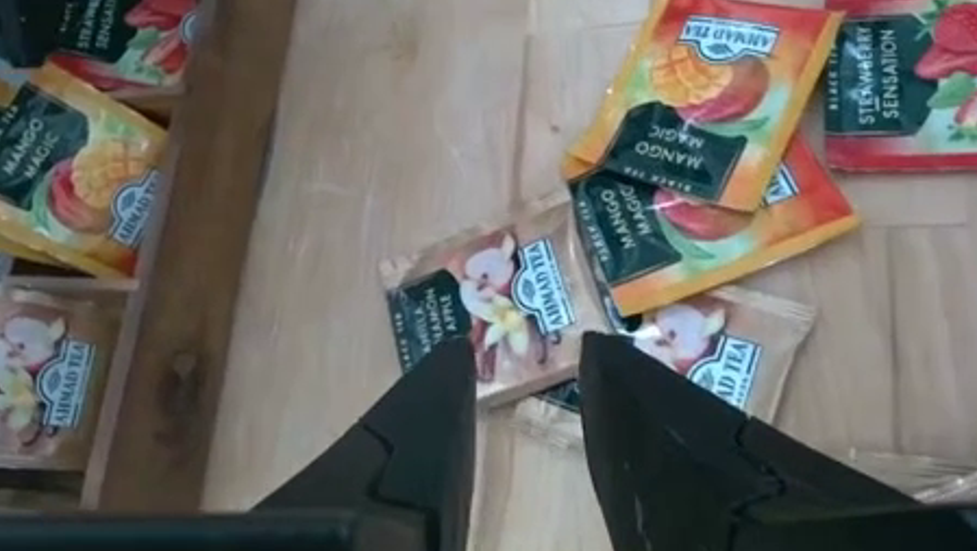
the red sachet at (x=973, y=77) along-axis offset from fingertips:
11.7cm.
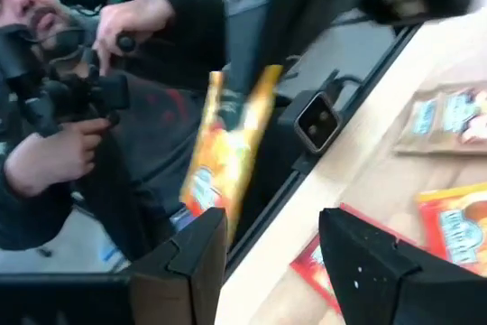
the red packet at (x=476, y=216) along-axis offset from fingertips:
5.2cm.
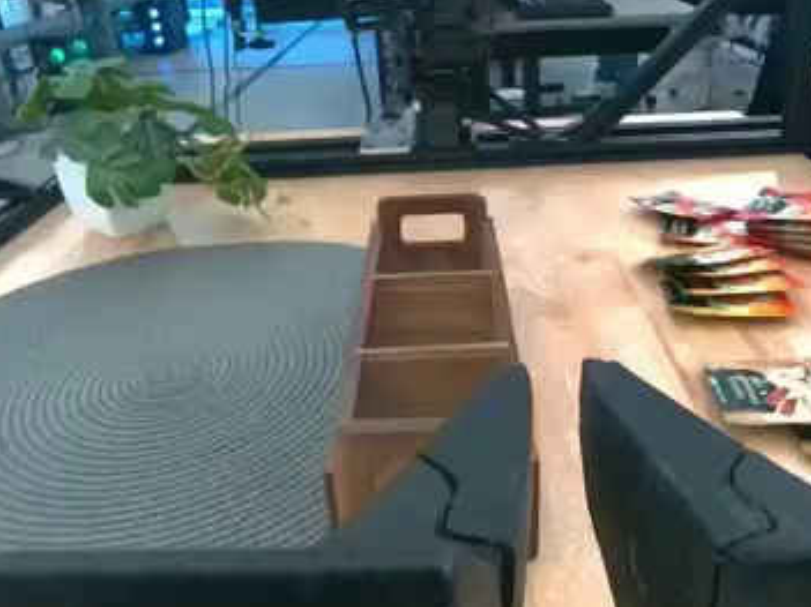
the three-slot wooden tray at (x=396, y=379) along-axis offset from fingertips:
18.5cm.
